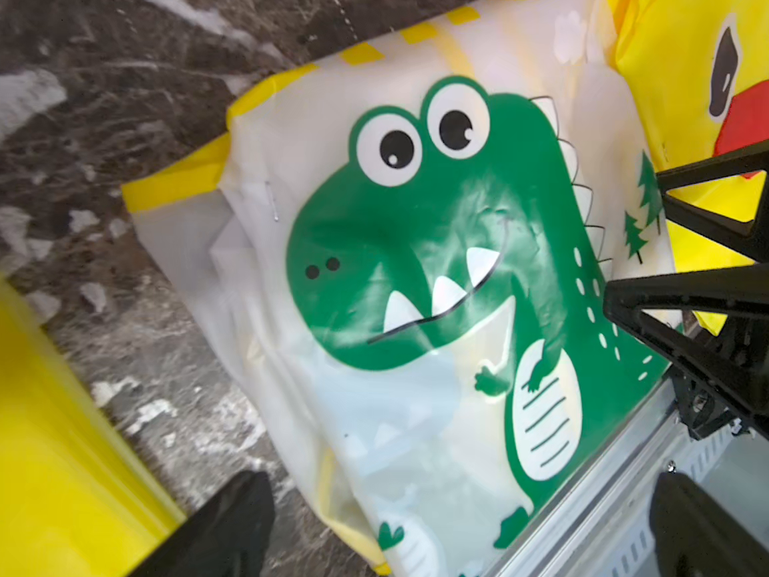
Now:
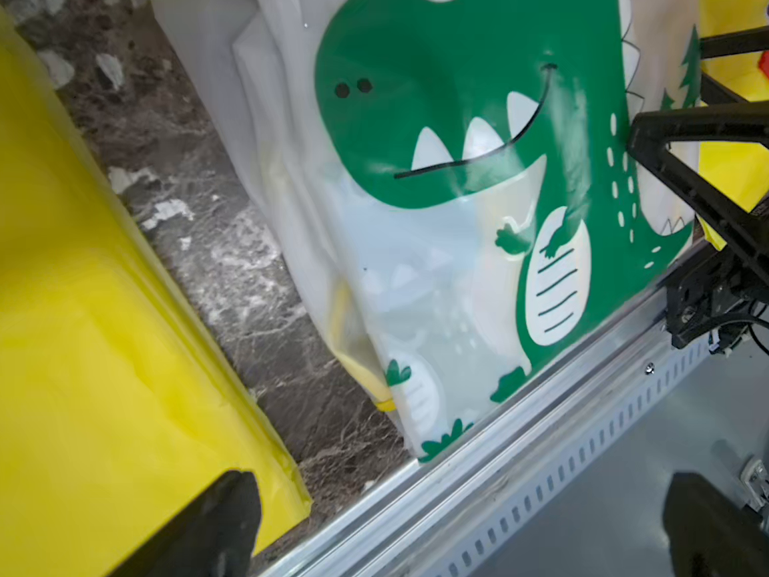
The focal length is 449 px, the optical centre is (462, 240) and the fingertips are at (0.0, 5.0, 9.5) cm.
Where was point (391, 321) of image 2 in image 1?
[378, 482]
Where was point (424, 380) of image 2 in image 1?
[419, 539]
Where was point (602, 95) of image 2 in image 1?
[561, 234]
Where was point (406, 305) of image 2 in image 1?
[392, 463]
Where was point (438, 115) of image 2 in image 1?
[404, 278]
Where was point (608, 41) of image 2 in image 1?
[559, 187]
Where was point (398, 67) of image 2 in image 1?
[362, 243]
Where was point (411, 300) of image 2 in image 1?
[396, 457]
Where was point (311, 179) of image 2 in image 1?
[287, 357]
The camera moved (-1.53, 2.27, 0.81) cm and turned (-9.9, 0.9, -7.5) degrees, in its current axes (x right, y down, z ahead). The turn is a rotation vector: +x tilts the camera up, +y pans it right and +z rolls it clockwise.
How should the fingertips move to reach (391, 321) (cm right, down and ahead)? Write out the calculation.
Same point in image 1: (378, 482)
Lens distortion: small, but non-square pixels can throw off triangulation
Depth ≈ 16.8 cm
Right of the camera ≈ -2.7 cm
Down from the camera ≈ 2.8 cm
From the fingertips = (right, down, depth) - fingertips = (-2.7, 2.8, 16.8) - (0.0, 5.0, 9.5) = (-2.7, -2.2, 7.3) cm
Between the fingers? no
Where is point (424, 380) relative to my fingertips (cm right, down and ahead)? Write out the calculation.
Same point in image 1: (419, 539)
Lens distortion: small, but non-square pixels can throw off triangulation
Depth ≈ 18.8 cm
Right of the camera ≈ -1.6 cm
Down from the camera ≈ 5.5 cm
From the fingertips = (right, down, depth) - fingertips = (-1.6, 5.5, 18.8) - (0.0, 5.0, 9.5) = (-1.6, 0.5, 9.3) cm
Between the fingers? no
